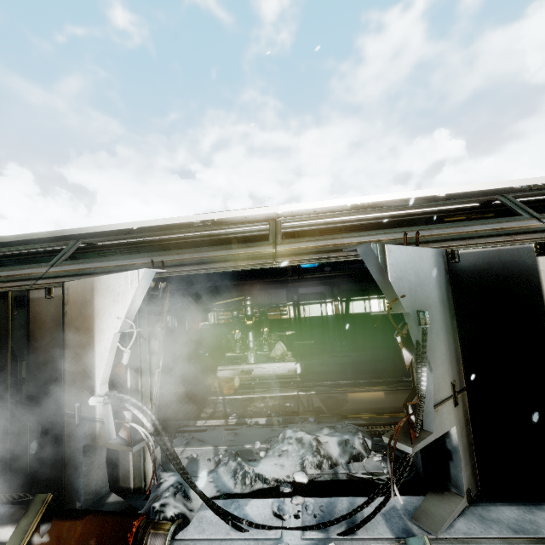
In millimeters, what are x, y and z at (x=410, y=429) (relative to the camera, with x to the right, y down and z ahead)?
(1308, 1485, 2576)

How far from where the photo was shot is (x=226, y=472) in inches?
139

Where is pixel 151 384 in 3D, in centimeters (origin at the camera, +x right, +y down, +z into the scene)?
(-165, 152, 371)

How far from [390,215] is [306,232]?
3575 millimetres

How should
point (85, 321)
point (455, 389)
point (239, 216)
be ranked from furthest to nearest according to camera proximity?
point (239, 216)
point (85, 321)
point (455, 389)

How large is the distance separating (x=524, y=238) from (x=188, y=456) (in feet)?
18.2

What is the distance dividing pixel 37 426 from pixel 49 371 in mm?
748

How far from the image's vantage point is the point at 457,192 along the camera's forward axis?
628cm

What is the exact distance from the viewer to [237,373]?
9.62 m

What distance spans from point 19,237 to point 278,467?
8483 mm

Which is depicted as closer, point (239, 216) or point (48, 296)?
point (48, 296)

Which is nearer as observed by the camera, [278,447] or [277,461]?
[277,461]

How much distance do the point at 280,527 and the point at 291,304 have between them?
9023 millimetres

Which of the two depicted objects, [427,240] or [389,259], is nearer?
[389,259]

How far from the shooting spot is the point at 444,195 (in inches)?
248

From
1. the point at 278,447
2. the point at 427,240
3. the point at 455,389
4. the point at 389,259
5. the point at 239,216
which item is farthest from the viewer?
the point at 239,216

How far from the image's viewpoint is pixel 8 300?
12.1 ft

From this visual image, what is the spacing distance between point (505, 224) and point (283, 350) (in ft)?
27.6

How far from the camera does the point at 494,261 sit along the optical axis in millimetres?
3277

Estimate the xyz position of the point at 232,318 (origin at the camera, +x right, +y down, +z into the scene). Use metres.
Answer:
(-1.50, 1.72, 10.31)

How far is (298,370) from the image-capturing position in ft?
30.8

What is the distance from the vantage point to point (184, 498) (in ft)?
10.1

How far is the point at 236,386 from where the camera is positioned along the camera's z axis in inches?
336
